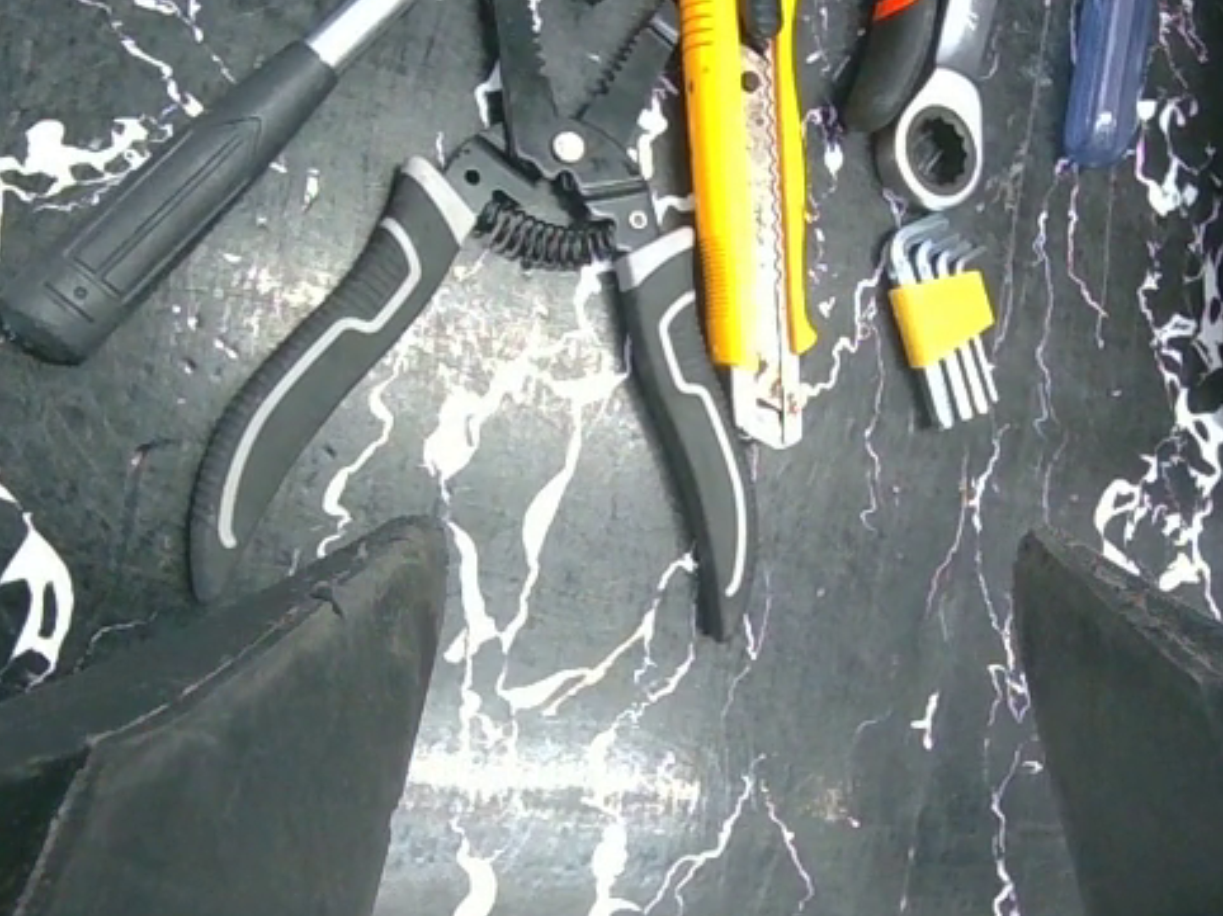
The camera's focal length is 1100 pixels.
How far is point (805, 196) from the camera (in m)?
0.304
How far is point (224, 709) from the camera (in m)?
0.087
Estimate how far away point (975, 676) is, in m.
0.328
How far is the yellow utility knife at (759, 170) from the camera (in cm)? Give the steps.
Physical size ≈ 3.0 cm
Edges: (695, 170), (806, 171)
Size in pixels = sqrt((806 - 695)^2 + (171 - 170)^2) = 111 px
Distance from the camera = focal length * physical size / size in pixels = 1100 * 3.0 / 111 = 29.7 cm
